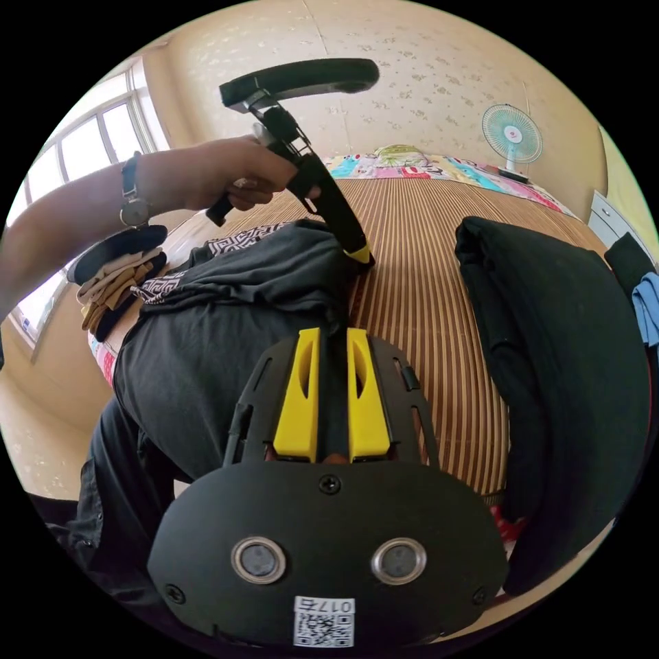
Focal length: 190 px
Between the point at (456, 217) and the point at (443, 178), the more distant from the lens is the point at (443, 178).
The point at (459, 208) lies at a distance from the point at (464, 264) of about 14 in.
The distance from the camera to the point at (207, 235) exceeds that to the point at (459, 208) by 8 in.
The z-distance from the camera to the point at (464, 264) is 9 in.
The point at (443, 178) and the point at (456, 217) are 20 in apart.
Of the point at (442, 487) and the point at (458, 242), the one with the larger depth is the point at (458, 242).
